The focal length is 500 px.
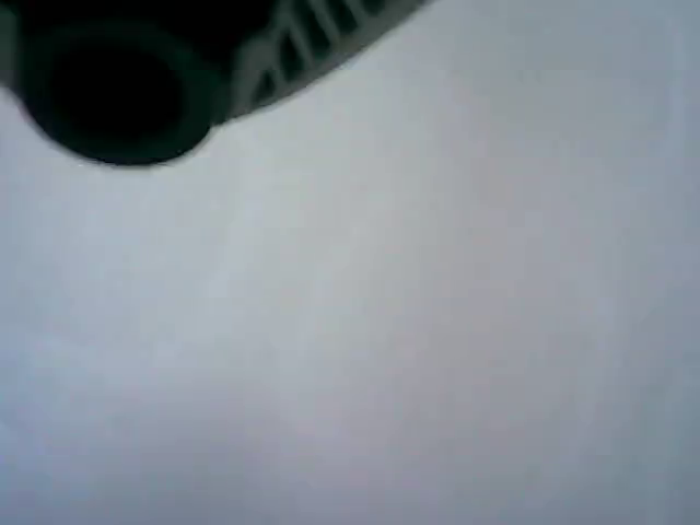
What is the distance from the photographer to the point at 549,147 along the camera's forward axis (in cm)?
19.8

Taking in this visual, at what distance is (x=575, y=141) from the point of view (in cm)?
19.7

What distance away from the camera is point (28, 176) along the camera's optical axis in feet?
0.682

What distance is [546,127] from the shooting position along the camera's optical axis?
0.196 metres

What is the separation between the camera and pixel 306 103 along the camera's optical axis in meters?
0.195

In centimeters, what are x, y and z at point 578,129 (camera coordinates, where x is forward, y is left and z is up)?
(19.6, -9.2, 4.9)

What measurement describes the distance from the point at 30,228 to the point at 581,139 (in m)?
0.232

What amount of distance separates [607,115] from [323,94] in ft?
0.363

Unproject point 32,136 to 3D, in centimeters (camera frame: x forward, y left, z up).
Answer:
(20.3, 12.7, 4.8)

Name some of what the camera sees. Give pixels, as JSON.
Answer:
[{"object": "black sleeve", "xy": [114, 95]}]

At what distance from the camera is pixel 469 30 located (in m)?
0.186

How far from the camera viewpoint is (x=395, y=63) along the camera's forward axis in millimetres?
190

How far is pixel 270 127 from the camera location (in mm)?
199
